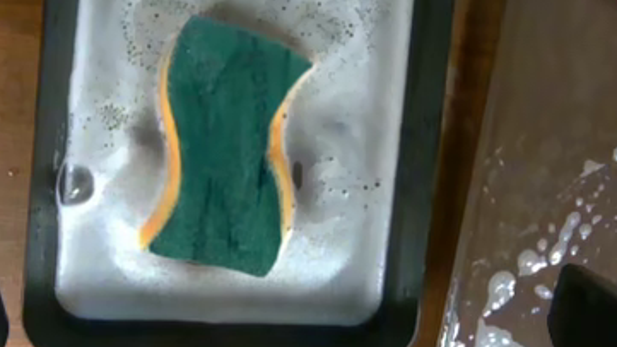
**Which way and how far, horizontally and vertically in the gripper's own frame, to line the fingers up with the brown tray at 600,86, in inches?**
7.4 inches right, 2.5 inches down

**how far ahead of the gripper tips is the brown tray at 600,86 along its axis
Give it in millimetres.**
Approx. 226 millimetres

